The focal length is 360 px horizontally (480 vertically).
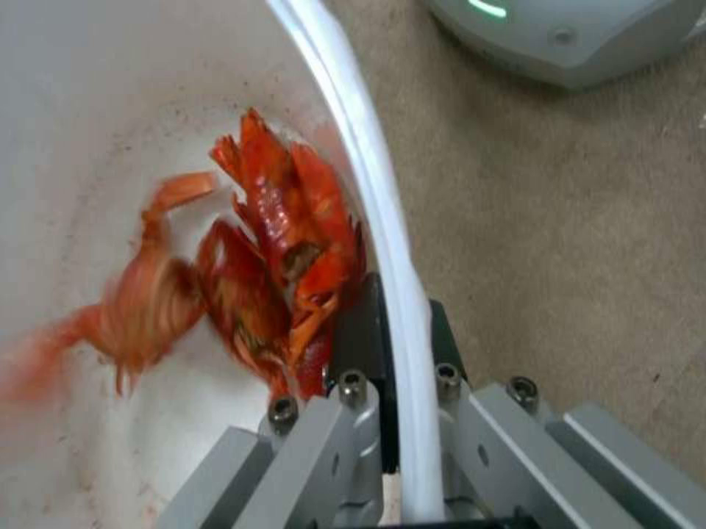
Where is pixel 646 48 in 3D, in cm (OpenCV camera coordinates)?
(41.2, -22.9, 49.7)

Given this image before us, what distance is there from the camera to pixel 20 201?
0.176 metres

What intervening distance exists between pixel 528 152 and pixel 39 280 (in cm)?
68.5

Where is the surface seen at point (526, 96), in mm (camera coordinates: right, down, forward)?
(315, -229, 643)

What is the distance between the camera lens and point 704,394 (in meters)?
0.563

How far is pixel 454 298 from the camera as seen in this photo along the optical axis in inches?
27.49

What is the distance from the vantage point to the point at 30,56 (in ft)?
0.517

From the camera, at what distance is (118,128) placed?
0.187m

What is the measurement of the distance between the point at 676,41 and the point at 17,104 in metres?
0.719

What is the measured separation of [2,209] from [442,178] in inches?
25.37

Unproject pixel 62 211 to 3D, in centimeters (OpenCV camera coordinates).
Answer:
(-15.6, -2.2, 18.9)

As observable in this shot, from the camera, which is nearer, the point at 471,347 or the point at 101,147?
the point at 101,147

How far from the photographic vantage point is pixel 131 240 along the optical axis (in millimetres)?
201

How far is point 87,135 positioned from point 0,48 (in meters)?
0.039

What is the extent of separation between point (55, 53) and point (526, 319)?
684 mm

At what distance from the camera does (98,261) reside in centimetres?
20.0

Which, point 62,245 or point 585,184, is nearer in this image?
point 62,245

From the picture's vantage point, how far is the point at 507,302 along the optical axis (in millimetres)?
663

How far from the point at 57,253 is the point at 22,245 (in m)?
0.014

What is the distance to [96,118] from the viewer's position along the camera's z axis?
18.2cm

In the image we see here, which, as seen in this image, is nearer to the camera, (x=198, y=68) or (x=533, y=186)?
(x=198, y=68)
